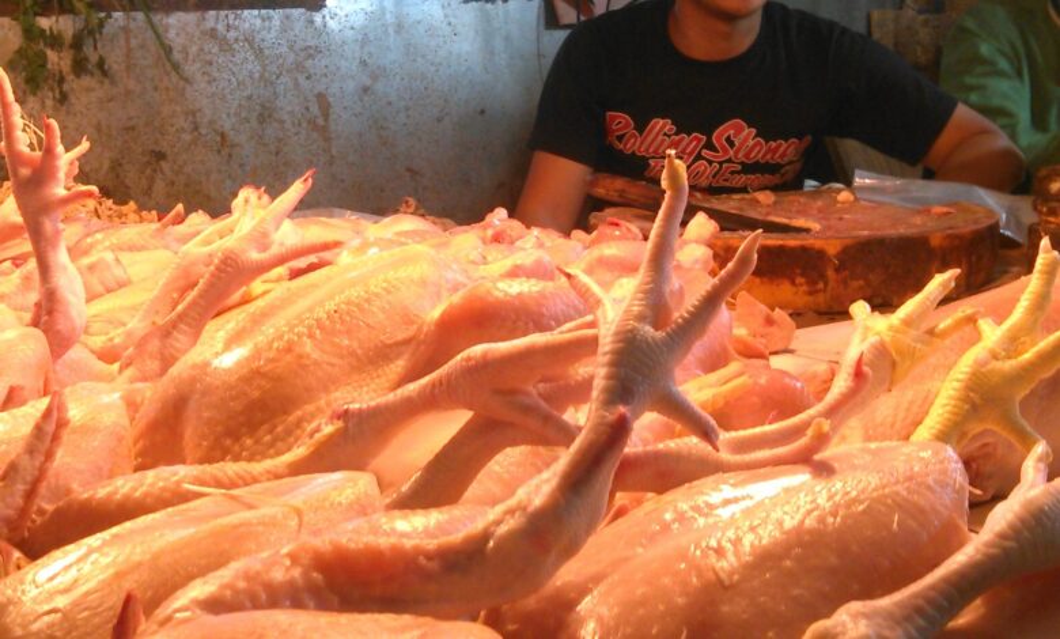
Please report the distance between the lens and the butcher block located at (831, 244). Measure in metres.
1.713 metres
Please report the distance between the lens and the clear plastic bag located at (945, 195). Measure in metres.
2.089 metres
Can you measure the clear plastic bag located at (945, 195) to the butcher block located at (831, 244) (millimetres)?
436 millimetres
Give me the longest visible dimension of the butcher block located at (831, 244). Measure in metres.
0.411 metres
